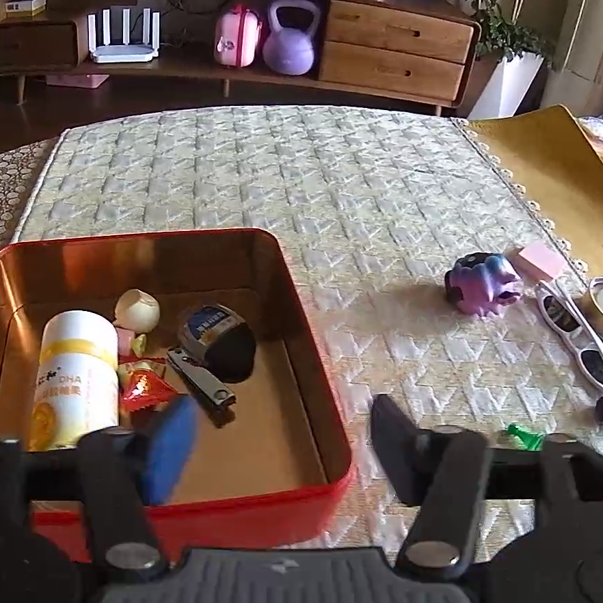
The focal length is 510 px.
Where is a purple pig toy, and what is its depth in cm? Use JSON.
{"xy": [484, 282], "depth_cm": 35.4}
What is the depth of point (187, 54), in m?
1.713
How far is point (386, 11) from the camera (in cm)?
147.6
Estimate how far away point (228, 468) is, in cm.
27.0
